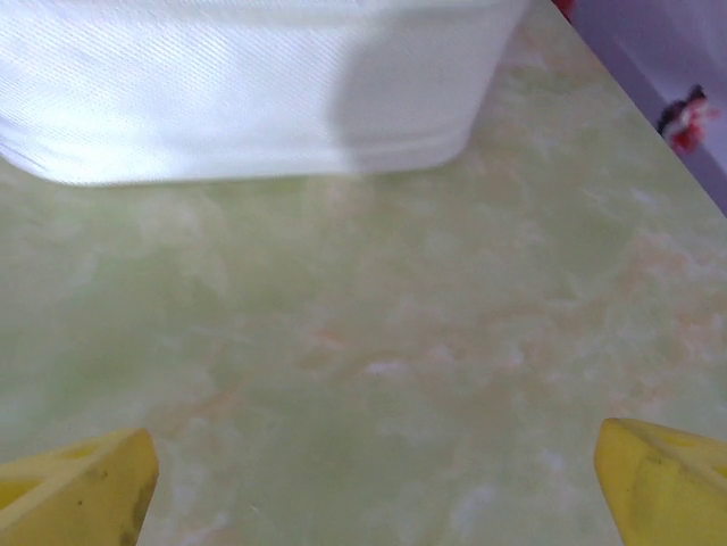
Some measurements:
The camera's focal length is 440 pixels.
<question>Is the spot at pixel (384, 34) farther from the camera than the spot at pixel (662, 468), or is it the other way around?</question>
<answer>Of the spot at pixel (384, 34) and the spot at pixel (662, 468), the one farther from the camera is the spot at pixel (384, 34).</answer>
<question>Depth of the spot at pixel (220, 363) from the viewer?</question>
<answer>The spot at pixel (220, 363) is at a depth of 15.7 centimetres.</answer>
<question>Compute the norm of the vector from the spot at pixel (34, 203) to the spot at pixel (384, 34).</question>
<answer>Going straight from the spot at pixel (34, 203) to the spot at pixel (384, 34) covers 15.3 centimetres.</answer>
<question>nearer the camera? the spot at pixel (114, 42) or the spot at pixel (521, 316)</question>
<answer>Of the spot at pixel (114, 42) and the spot at pixel (521, 316), nearest the camera position is the spot at pixel (114, 42).</answer>
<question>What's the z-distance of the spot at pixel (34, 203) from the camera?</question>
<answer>From the lens, the spot at pixel (34, 203) is about 17.7 centimetres away.</answer>
